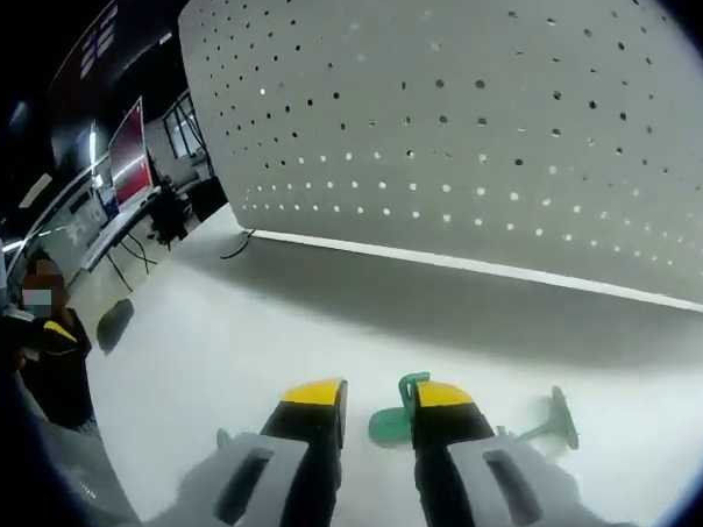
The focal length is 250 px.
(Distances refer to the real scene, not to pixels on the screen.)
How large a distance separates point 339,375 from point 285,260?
15.7 cm

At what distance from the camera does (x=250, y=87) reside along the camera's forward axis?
0.18 meters

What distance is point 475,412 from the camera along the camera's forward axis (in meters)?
0.07

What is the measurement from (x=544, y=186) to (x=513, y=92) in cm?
6.7

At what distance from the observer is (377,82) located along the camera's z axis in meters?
0.13

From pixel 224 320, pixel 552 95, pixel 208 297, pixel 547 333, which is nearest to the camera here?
pixel 552 95

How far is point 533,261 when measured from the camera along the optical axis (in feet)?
0.53

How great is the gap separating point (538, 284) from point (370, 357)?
0.15 m

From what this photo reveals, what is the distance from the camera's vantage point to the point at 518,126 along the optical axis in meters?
0.11

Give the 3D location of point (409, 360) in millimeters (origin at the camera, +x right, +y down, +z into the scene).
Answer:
(37, 65, 152)

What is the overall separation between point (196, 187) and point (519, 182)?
107.35 inches

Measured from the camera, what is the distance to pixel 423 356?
0.15 m

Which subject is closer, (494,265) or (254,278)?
(494,265)

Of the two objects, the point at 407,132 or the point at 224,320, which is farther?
the point at 224,320

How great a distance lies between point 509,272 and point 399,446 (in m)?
0.17

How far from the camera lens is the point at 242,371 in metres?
0.17

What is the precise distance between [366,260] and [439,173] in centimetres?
11.2

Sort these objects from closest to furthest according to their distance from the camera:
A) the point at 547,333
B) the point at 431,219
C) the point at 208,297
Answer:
the point at 547,333
the point at 431,219
the point at 208,297

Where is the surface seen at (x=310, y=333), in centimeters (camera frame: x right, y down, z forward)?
(-3.3, 5.5, 18.8)

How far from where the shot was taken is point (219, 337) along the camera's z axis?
0.665 ft

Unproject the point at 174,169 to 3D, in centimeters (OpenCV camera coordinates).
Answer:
(-253.8, -130.9, 261.2)

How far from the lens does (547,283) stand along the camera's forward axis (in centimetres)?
16.2

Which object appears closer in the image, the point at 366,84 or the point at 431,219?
the point at 366,84
